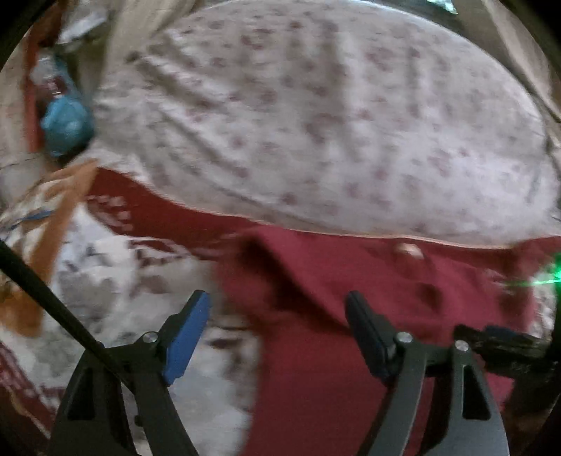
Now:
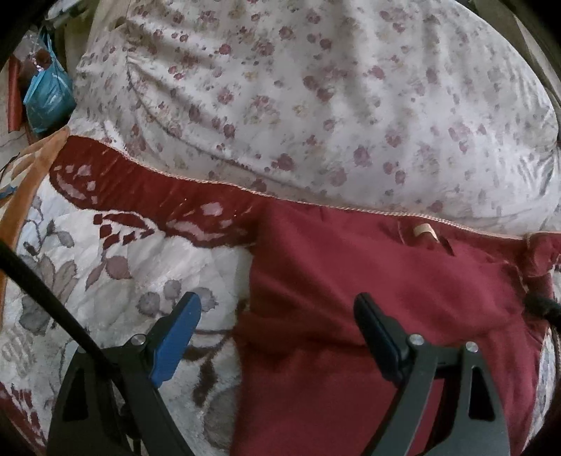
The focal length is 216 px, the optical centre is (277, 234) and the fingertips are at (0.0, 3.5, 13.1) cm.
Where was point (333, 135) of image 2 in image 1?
[328, 174]
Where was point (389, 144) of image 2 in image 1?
[375, 178]
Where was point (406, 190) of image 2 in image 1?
[392, 216]
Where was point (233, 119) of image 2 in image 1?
[246, 161]
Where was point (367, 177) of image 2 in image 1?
[357, 207]
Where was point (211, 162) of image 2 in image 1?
[228, 198]
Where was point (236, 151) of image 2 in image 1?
[249, 189]
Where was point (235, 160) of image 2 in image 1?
[248, 197]
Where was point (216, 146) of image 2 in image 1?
[231, 184]
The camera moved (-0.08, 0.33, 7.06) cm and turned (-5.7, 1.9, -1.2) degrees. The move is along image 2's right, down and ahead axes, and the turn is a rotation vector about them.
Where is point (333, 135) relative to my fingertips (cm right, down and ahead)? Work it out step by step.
Same point in image 1: (328, 174)
Lens distortion: too large to triangulate
Depth by eye ≈ 26.9 cm
Right of the camera ≈ 7.7 cm
Down from the camera ≈ -13.7 cm
Offset = (right, down, depth) - fingertips = (7.7, -13.7, 26.9) - (0.0, 3.5, 13.1) = (7.7, -17.2, 13.8) cm
Would closing now pinch that exact spot? no
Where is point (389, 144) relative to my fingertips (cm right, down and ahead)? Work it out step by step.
Same point in image 1: (375, 178)
Lens distortion: too large to triangulate
Depth by eye ≈ 26.2 cm
Right of the camera ≈ 16.1 cm
Down from the camera ≈ -13.0 cm
Offset = (right, down, depth) - fingertips = (16.1, -13.0, 26.2) - (0.0, 3.5, 13.1) = (16.1, -16.5, 13.1) cm
Would closing now pinch that exact spot? no
